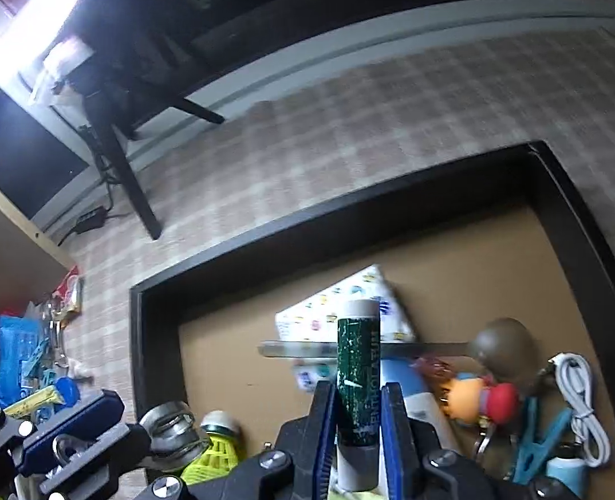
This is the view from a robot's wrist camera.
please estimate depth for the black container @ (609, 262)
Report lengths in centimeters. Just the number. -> 14.3
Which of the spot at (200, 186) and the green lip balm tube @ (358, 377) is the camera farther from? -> spot at (200, 186)
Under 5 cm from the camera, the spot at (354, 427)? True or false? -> False.
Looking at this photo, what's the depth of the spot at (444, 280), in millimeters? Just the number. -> 220
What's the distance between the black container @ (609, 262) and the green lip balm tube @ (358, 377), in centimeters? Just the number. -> 15.7
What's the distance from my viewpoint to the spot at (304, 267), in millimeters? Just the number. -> 259
